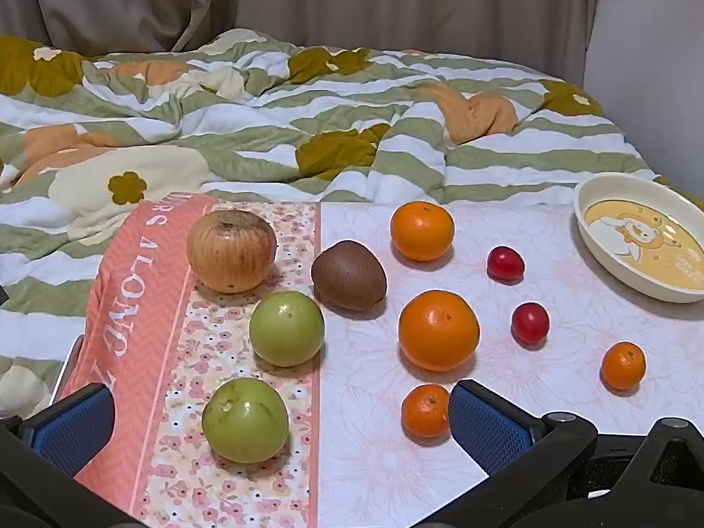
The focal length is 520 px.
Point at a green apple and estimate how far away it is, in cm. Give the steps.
Location: (246, 427)
Opposite edges: (201, 420), (288, 420)
Apparent span = 288 − 201 = 87 px
Actual span ≈ 5.2 cm
Distance from the camera = focal length × actual span / apparent span = 520 × 5.2 / 87 = 31.1 cm
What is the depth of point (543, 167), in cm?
92.3
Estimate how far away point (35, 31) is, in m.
1.353
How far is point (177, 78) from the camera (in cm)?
116.5
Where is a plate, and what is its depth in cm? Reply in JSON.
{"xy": [645, 234], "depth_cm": 47.2}
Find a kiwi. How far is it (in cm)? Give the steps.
Location: (347, 275)
Opposite edges: (311, 275), (385, 275)
Apparent span = 385 − 311 = 74 px
Actual span ≈ 5.8 cm
Distance from the camera = focal length × actual span / apparent span = 520 × 5.8 / 74 = 40.8 cm
